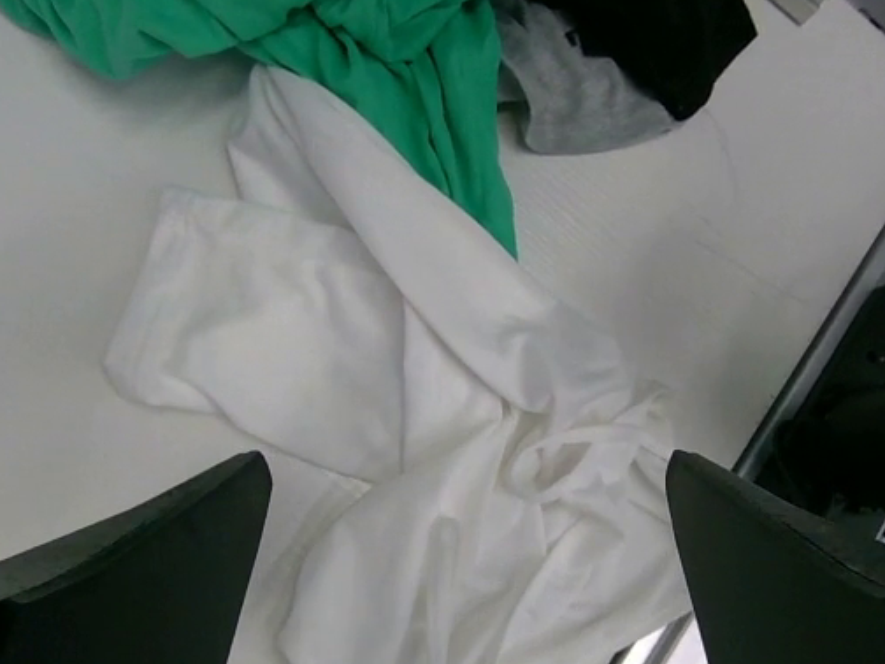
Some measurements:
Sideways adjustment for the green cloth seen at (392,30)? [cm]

left by 3.7 cm

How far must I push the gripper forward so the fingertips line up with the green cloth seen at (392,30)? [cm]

24.8 cm

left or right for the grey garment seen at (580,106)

right

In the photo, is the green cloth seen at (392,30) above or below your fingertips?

above

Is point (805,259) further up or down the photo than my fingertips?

up

